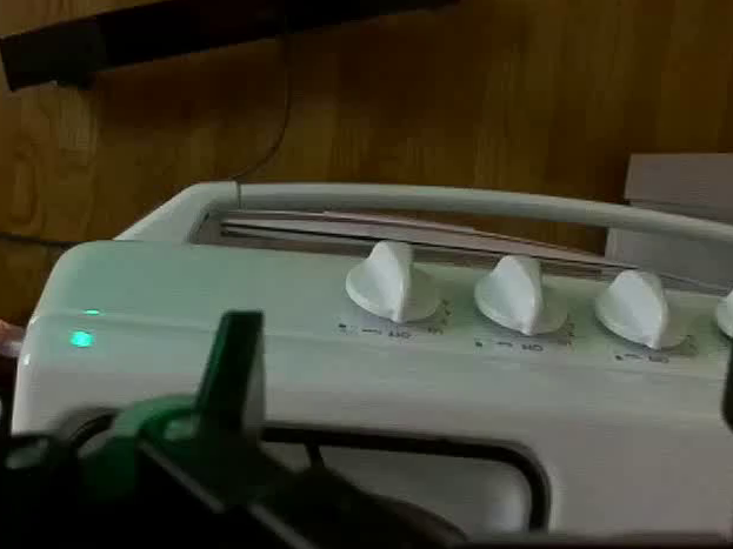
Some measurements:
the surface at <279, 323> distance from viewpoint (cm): 42.4
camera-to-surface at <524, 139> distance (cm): 135.7
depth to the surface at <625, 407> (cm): 43.2
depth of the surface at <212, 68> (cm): 127.8
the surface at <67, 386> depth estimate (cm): 37.9
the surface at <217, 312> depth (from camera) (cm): 41.6
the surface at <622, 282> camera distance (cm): 47.3
